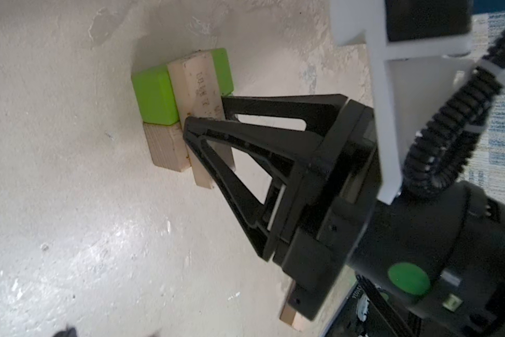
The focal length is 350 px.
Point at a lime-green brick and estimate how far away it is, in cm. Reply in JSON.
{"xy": [151, 83], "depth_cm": 20.9}
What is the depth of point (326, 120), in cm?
19.0
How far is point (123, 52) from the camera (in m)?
0.217
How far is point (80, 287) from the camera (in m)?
0.205
